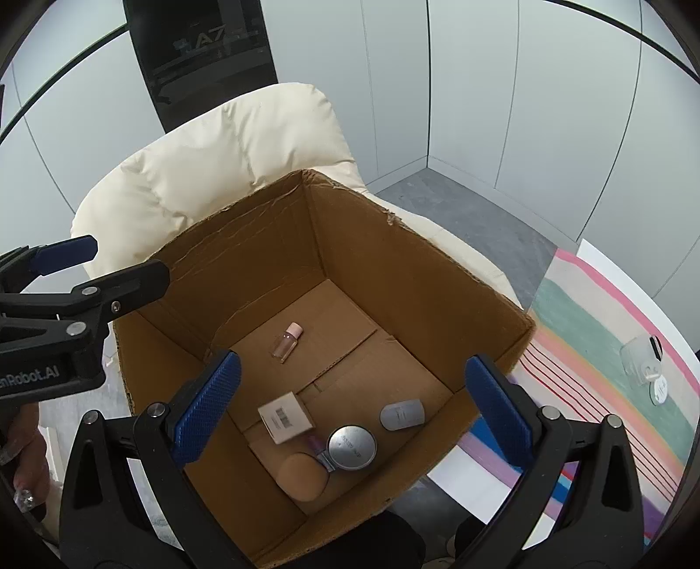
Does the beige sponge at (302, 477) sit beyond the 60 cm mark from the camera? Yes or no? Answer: no
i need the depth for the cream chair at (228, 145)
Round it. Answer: ~38 cm
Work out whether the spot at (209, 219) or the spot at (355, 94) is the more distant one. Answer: the spot at (355, 94)
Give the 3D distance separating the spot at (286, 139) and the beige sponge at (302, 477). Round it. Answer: ~50 cm
